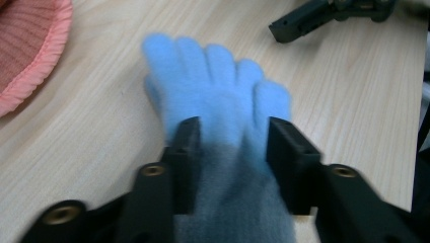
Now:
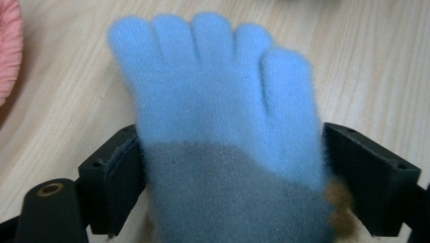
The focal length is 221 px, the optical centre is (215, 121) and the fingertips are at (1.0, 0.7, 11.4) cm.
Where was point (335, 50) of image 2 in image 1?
[307, 90]
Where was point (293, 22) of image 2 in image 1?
[280, 64]
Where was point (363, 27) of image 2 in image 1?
[328, 79]
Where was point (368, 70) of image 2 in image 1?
[328, 110]
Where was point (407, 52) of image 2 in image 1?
[355, 102]
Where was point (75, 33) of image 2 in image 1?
[107, 37]
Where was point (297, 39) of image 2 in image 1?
[281, 78]
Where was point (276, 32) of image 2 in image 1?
[266, 69]
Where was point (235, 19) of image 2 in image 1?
[237, 54]
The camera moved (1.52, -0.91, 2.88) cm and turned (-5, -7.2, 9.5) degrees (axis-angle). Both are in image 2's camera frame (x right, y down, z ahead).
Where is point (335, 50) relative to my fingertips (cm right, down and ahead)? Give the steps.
In image 1: (307, 90)
Lens distortion: small
Without the rotation = (307, 90) rotated by (5, 7.2, -9.5) degrees = (335, 49)
Disparity in y = 49 - 50 = -1 px, too small to triangulate
Estimated depth: about 12.3 cm
Right of the camera = (x - centre x) * depth / focal length = (335 - 215) * 12.3 / 221 = 6.7 cm
Down from the camera = (y - centre y) * depth / focal length = (50 - 121) * 12.3 / 221 = -4.0 cm
Offset = (right, down, depth) - fingertips = (6.7, -4.0, 12.3) - (1.0, 0.7, 11.4) = (5.7, -4.7, 0.9) cm
Between the fingers? no
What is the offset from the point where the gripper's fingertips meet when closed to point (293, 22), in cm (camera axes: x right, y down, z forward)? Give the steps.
In image 1: (280, 64)
Lens distortion: small
Without the rotation = (280, 64) rotated by (5, 7.2, -9.5) degrees = (301, 27)
Disparity in x = 301 - 293 = 8 px, too small to triangulate
Estimated depth: about 12.9 cm
Right of the camera = (x - centre x) * depth / focal length = (293 - 215) * 12.9 / 221 = 4.6 cm
Down from the camera = (y - centre y) * depth / focal length = (22 - 121) * 12.9 / 221 = -5.8 cm
Offset = (right, down, depth) - fingertips = (4.6, -5.8, 12.9) - (1.0, 0.7, 11.4) = (3.6, -6.5, 1.5) cm
Between the fingers? no
